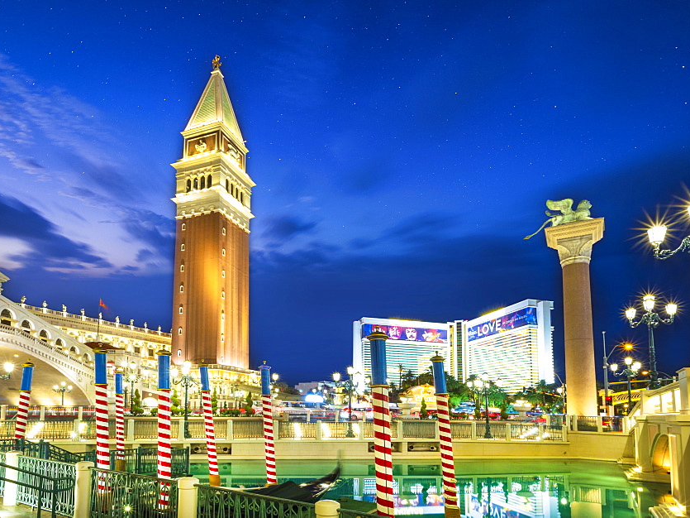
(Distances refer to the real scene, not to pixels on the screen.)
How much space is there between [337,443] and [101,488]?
68.6ft

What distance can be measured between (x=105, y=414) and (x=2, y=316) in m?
52.1

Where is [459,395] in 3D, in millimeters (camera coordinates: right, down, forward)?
(13534, 16056, 69471)

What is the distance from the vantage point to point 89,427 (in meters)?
28.4

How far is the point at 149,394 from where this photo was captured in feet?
192

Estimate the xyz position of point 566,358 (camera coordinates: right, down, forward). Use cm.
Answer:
(1281, 577, 3427)

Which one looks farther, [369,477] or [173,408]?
[173,408]

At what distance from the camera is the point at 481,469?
1147 inches

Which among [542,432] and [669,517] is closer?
[669,517]

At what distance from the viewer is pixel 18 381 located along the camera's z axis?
49.2 m

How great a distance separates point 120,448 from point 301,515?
13.0 m

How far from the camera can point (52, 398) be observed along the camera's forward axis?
167ft

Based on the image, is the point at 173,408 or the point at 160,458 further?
the point at 173,408

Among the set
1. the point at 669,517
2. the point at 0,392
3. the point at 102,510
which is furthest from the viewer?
the point at 0,392

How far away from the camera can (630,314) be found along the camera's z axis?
23.9 metres

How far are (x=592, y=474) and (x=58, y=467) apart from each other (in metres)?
23.9

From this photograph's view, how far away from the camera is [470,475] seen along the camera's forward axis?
27.5m

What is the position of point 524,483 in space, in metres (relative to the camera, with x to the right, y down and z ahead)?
(7.78, 9.75, 25.64)

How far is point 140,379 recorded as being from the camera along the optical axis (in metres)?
57.7

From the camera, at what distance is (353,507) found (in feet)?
50.9

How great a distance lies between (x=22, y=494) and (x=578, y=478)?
22839mm

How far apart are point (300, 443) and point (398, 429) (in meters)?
5.34

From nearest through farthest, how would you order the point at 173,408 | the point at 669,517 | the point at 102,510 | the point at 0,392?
the point at 102,510 < the point at 669,517 < the point at 173,408 < the point at 0,392
